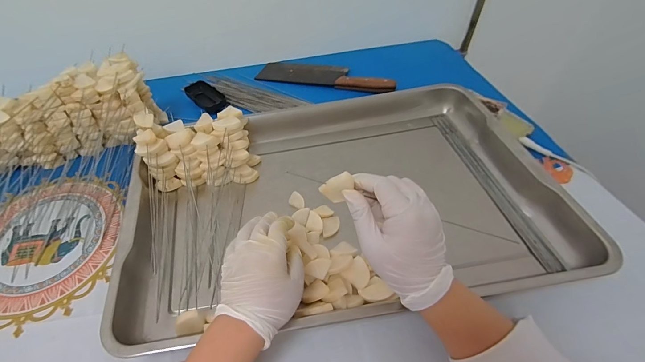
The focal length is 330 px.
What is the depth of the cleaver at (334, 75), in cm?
74.1
